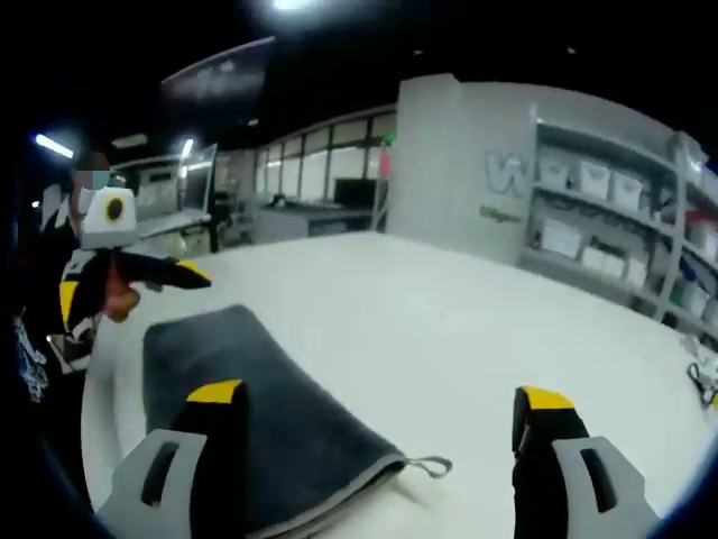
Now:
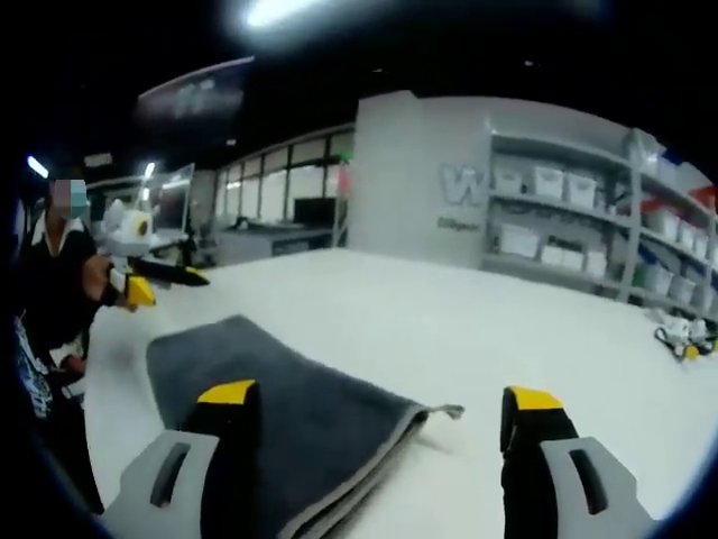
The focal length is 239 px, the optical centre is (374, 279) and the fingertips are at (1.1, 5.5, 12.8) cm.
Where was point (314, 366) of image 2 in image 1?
[303, 376]
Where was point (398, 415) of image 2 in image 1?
[372, 457]
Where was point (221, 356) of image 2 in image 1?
[215, 349]
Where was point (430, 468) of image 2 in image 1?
[403, 516]
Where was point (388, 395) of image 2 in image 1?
[369, 434]
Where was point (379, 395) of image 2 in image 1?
[362, 428]
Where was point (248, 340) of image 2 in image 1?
[243, 334]
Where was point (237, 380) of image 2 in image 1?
[225, 379]
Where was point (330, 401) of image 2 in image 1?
[314, 418]
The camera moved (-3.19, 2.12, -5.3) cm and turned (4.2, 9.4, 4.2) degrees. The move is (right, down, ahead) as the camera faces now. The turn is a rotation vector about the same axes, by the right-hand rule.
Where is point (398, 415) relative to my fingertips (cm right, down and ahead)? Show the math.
Same point in image 1: (372, 457)
Lens distortion: too large to triangulate
Depth by eye ~ 18.0 cm
Right of the camera ~ 2.0 cm
Down from the camera ~ 11.6 cm
From the fingertips = (right, down, depth) - fingertips = (2.0, 11.6, 18.0) - (1.1, 5.5, 12.8) = (0.9, 6.1, 5.2) cm
If I closed now, would that point be between the fingertips? no
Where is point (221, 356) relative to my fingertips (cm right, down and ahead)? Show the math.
Same point in image 1: (215, 349)
Lens distortion: too large to triangulate
Depth by eye ~ 24.1 cm
Right of the camera ~ -19.0 cm
Down from the camera ~ 9.5 cm
From the fingertips = (right, down, depth) - fingertips = (-19.0, 9.5, 24.1) - (1.1, 5.5, 12.8) = (-20.1, 4.0, 11.3) cm
If I closed now, would that point be between the fingertips? no
